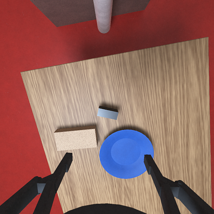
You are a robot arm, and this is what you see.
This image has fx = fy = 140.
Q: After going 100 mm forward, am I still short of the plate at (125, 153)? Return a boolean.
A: True
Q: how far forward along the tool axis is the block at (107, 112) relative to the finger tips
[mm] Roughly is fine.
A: 260
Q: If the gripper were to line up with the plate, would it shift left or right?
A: right
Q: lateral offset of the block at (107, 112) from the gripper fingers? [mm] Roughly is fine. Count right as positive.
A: -4
